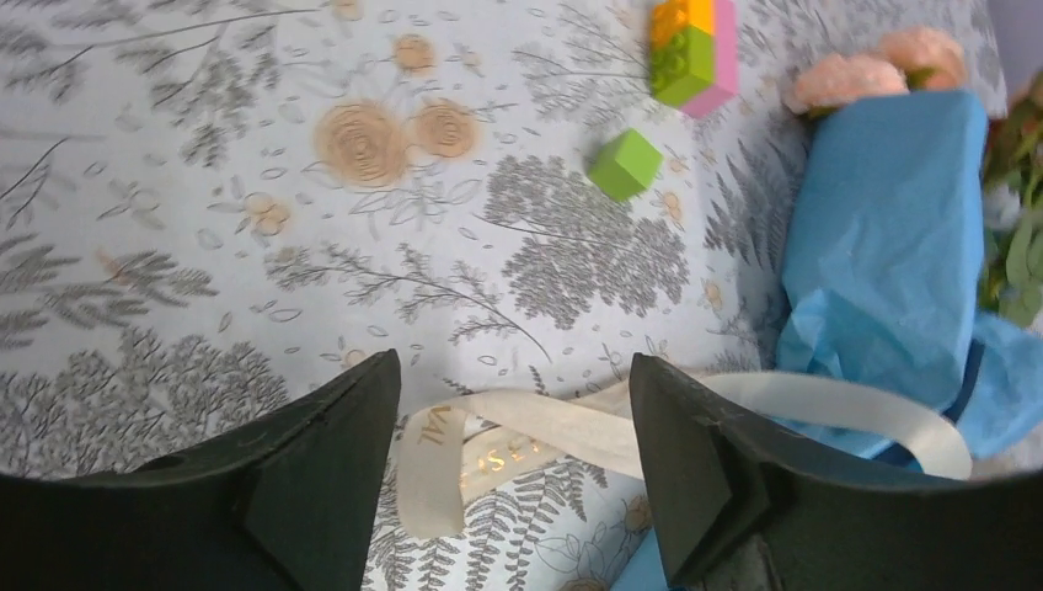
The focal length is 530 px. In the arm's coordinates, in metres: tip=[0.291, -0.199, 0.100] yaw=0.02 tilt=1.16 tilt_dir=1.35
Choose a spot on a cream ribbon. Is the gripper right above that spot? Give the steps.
Cream ribbon: at (552, 427)
Spot straight below the gripper: (421, 386)
Offset right in the picture ≈ 0.061 m
Offset up in the picture ≈ -0.017 m
Picture right, in the arm's axes = (cos(yaw), sin(yaw)) = (cos(0.02), sin(0.02)) = (1.000, 0.020)
Picture up, in the arm's axes = (-sin(yaw), cos(yaw)) = (-0.020, 1.000)
Move = offset right * picture right + offset up * picture up = 0.061 * (1.000, 0.020) + (-0.017) * (-0.020, 1.000) = (0.061, -0.016) m
New position = tip + move = (0.291, -0.199) + (0.061, -0.016) = (0.352, -0.215) m
Distance to move = sqrt(0.061^2 + (-0.016)^2) = 0.063 m
Lined up (within 0.02 m)? 0.063 >= 0.02, so no
